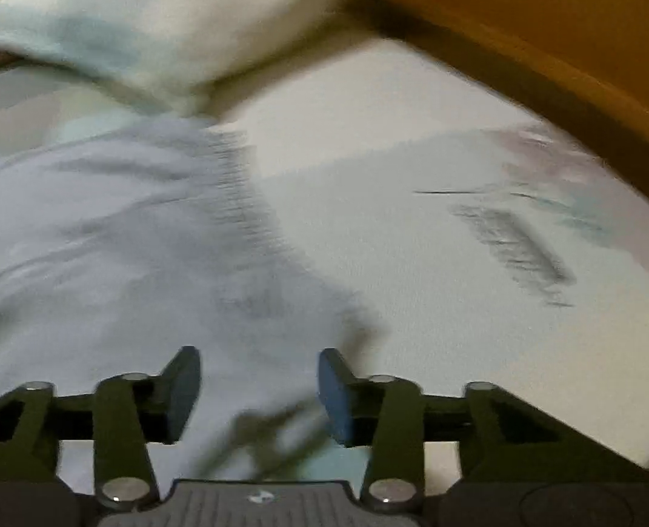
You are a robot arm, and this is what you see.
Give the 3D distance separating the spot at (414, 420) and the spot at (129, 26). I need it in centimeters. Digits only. 51.3
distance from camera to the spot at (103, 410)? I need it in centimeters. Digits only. 7.9
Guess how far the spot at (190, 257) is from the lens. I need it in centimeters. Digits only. 26.0
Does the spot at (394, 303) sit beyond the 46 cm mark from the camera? No.
